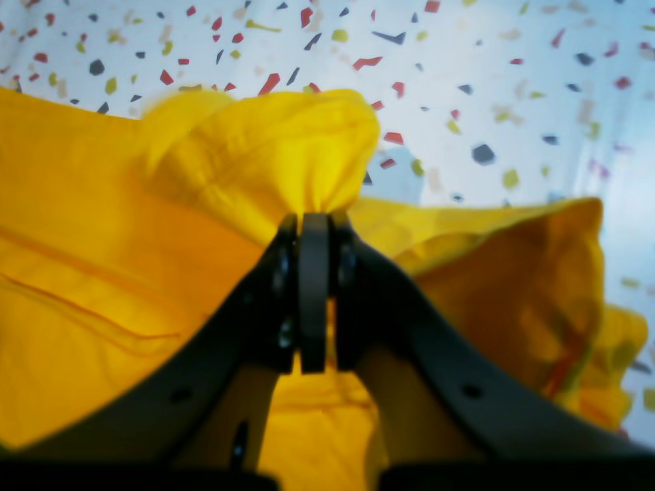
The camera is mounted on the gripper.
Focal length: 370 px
Depth check: which is nearer the camera, point x=29, y=139 or point x=434, y=404? Answer: Point x=434, y=404.
please estimate depth for point x=639, y=114 Answer: 22.8 cm.
What's the z-distance of point x=288, y=63 from the camera? Answer: 26.4 cm.
Okay, point x=91, y=164 versus point x=218, y=347: which one's closer to the camera? Answer: Point x=218, y=347.
Range to point x=400, y=204? Answer: 23.8 cm.
What is the Euclidean distance between point x=29, y=139 and point x=434, y=404? Answer: 35.2 cm.
